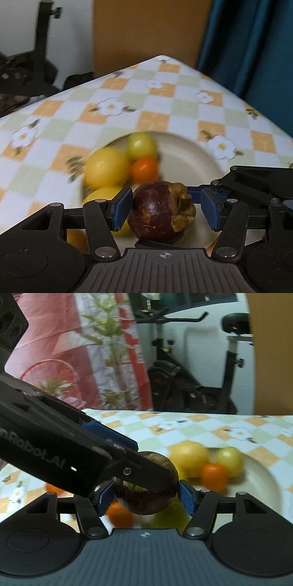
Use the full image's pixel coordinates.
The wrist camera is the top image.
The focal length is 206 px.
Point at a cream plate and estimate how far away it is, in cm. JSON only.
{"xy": [192, 155], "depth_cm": 30.7}
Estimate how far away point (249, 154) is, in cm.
34.5
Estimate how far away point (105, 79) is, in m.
0.448
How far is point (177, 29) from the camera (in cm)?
50.5
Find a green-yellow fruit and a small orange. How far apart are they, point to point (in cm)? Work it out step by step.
Green-yellow fruit: pixel (140, 145), depth ~ 27.0 cm
Small orange: pixel (145, 169), depth ~ 24.8 cm
Gap across the image ~ 2.9 cm
Depth gap = 27.0 - 24.8 = 2.2 cm
Straight-line distance = sqrt(gap across the image**2 + depth gap**2) = sqrt(2.9**2 + 2.2**2) = 3.6 cm
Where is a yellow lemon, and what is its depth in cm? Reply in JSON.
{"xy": [106, 167], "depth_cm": 23.1}
